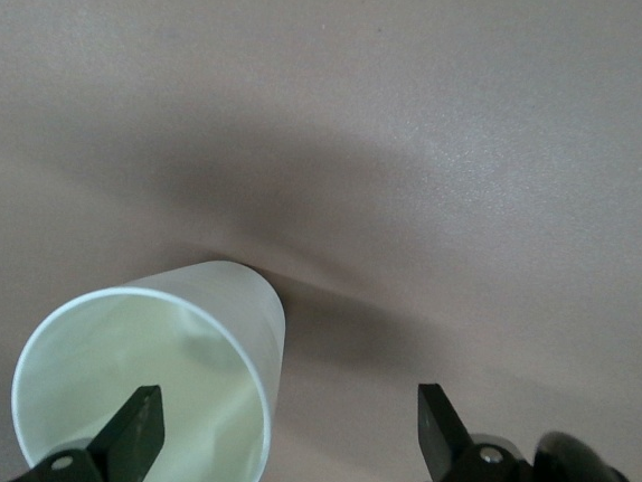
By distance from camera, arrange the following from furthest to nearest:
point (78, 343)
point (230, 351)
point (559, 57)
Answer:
1. point (230, 351)
2. point (559, 57)
3. point (78, 343)

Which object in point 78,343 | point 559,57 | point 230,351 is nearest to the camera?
point 78,343

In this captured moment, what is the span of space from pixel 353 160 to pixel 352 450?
0.132 metres

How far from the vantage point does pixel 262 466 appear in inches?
4.58

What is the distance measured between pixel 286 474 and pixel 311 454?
1.7cm

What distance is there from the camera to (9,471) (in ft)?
0.730

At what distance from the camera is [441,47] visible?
0.554 ft

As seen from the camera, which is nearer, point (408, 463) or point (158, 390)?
point (158, 390)

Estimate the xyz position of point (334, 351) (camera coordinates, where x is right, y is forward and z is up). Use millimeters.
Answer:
(6, 194, -49)

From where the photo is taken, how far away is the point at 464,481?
0.094 meters

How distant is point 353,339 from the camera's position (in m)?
0.193

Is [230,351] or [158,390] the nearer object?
[158,390]

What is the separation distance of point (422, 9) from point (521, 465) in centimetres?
15.8

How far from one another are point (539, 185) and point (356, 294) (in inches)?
3.45

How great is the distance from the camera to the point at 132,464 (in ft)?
0.409

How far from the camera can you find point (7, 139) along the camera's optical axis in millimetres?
192

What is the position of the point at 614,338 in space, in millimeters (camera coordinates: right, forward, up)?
(123, 182, -41)

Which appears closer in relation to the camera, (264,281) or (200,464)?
(200,464)

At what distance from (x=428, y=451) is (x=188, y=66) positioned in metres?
0.171

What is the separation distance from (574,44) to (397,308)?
12.5cm

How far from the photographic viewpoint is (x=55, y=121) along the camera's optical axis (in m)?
0.189

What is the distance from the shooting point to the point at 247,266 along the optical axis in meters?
0.192

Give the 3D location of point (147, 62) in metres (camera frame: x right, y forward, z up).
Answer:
(-0.074, 0.181, 0.076)
